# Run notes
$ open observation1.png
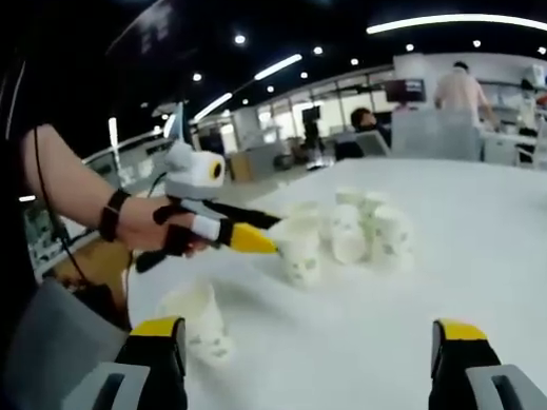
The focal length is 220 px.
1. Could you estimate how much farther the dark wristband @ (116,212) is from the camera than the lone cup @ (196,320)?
6.1 cm
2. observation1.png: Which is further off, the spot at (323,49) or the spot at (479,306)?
the spot at (323,49)
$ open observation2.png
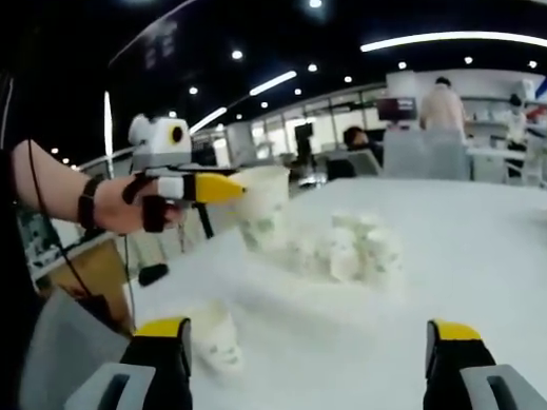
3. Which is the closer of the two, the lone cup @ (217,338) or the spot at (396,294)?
the lone cup @ (217,338)
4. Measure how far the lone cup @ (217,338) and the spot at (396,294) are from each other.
26.1 cm
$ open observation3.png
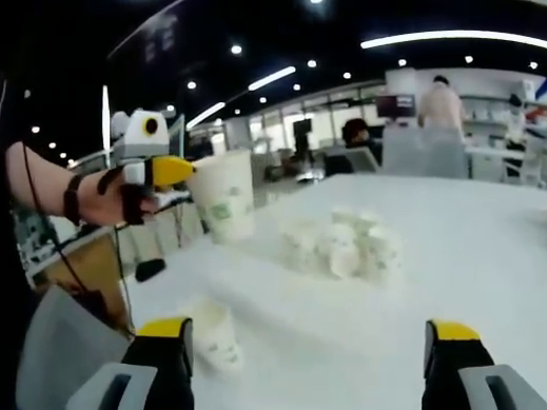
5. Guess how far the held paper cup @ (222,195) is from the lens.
20.0 cm
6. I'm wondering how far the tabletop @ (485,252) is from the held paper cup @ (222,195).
46.9 cm
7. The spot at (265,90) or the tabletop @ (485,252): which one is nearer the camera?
the tabletop @ (485,252)
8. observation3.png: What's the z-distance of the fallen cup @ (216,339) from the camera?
19.5 cm
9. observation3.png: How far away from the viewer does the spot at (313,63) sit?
356.8 cm
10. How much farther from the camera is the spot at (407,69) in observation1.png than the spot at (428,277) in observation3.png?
322.9 cm
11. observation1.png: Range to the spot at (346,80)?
485.9 cm
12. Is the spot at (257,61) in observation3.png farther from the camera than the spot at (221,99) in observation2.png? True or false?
false
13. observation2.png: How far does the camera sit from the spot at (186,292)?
43.1 cm
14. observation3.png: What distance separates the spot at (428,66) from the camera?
323.4 cm
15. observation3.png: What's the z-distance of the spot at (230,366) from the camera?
21.1 cm
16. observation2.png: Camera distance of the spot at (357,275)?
34.9 cm
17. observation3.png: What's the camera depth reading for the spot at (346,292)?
31.5 cm
